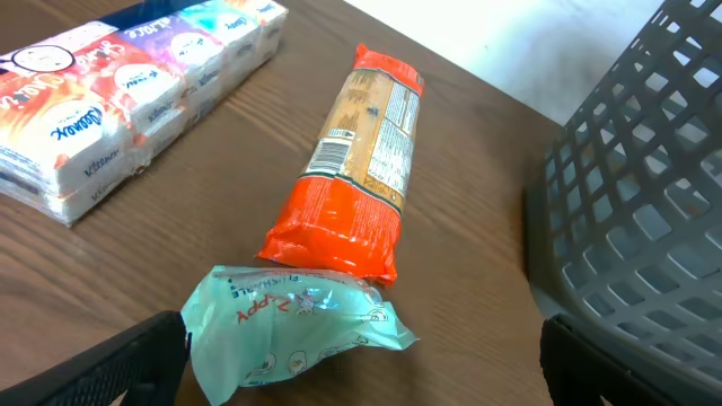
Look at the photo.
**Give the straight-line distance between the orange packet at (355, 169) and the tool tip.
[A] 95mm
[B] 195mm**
[B]

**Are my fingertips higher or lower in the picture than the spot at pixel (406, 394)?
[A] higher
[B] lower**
[A]

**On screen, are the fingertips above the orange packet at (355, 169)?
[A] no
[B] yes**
[A]

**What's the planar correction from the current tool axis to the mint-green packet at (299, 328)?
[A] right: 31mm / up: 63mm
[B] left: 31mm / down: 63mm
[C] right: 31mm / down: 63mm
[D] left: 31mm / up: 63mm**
[B]

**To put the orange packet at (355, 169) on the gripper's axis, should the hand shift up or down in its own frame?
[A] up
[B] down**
[B]

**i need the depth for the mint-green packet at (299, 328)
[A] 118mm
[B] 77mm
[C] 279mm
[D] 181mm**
[D]

